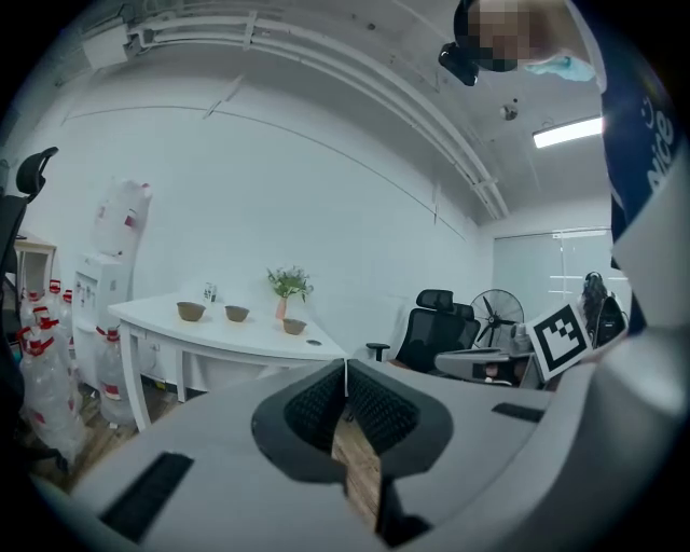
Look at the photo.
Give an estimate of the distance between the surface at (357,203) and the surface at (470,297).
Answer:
229.6 cm
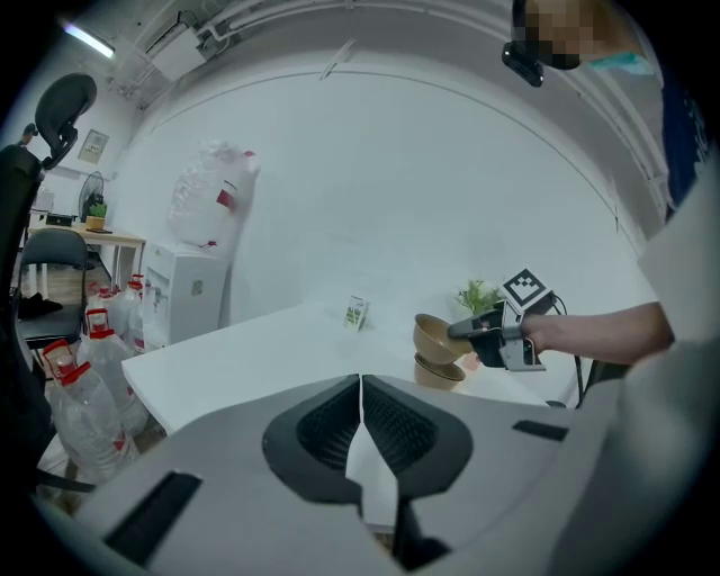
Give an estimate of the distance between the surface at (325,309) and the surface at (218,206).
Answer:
65.7 cm
